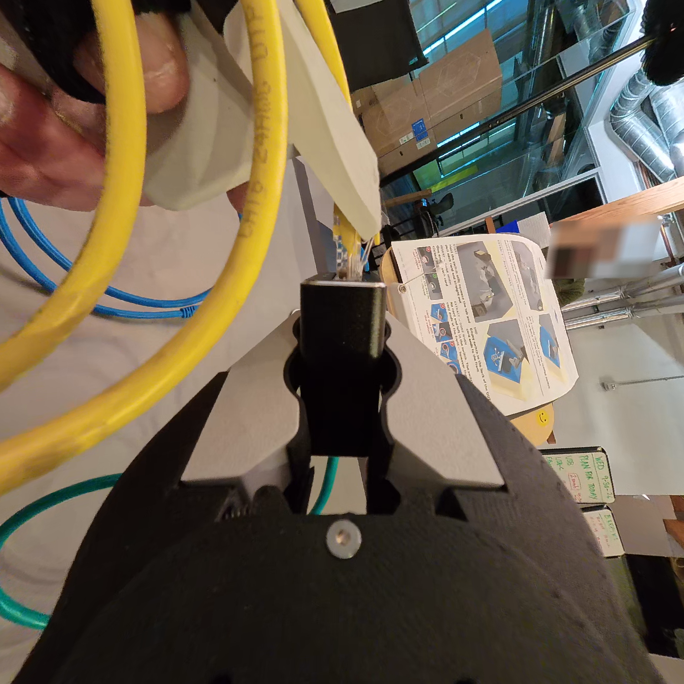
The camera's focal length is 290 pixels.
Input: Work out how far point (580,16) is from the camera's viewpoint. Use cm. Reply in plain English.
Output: Point (580,16) has a depth from the camera of 343.8 cm.
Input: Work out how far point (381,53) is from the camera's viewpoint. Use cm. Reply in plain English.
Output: Point (381,53) has a depth from the camera of 97.7 cm.
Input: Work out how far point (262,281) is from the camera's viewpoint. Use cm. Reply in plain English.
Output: Point (262,281) has a depth from the camera of 41.5 cm.
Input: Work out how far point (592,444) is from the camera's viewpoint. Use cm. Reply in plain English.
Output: Point (592,444) has a depth from the camera of 372.5 cm.
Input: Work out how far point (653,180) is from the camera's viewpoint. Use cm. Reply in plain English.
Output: Point (653,180) has a depth from the camera of 286.7 cm.
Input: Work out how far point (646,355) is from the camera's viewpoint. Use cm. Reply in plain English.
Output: Point (646,355) has a depth from the camera of 347.1 cm.
